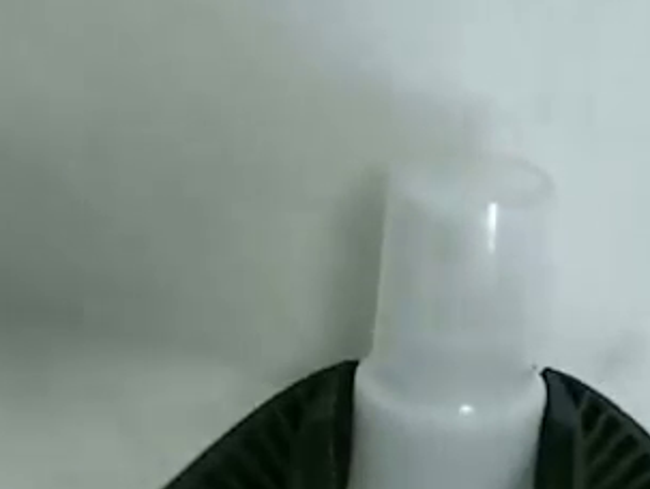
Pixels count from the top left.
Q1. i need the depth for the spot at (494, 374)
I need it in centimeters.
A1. 11.8

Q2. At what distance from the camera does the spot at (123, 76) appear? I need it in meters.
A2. 0.126

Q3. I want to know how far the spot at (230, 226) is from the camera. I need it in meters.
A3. 0.129

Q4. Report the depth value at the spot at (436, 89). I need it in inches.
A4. 4.7

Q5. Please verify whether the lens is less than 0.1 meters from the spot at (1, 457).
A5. No.

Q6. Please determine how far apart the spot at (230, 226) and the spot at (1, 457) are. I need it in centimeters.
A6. 5.1

